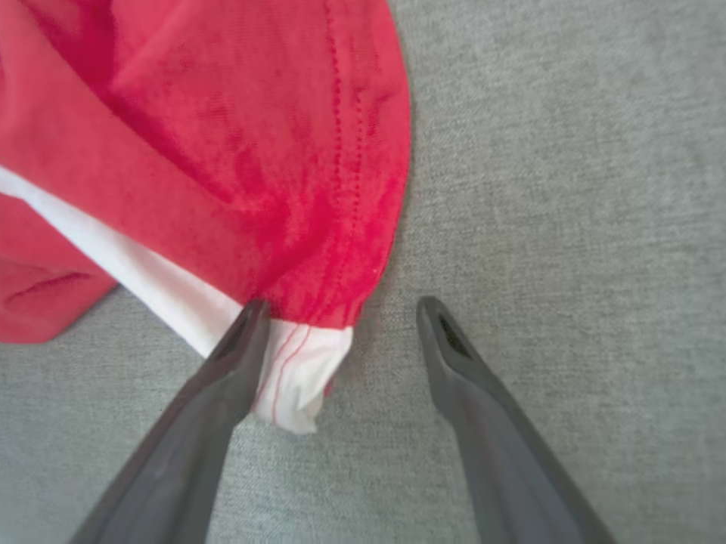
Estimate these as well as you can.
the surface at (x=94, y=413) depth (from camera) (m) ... 0.127
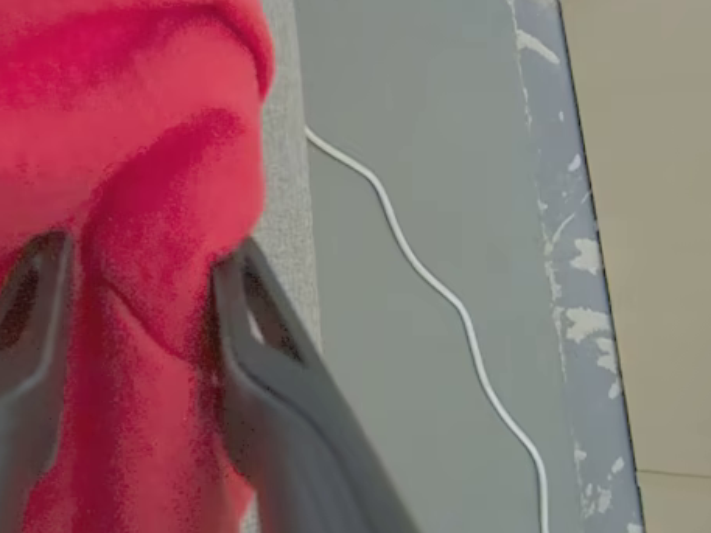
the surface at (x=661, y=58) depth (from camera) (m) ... 0.995
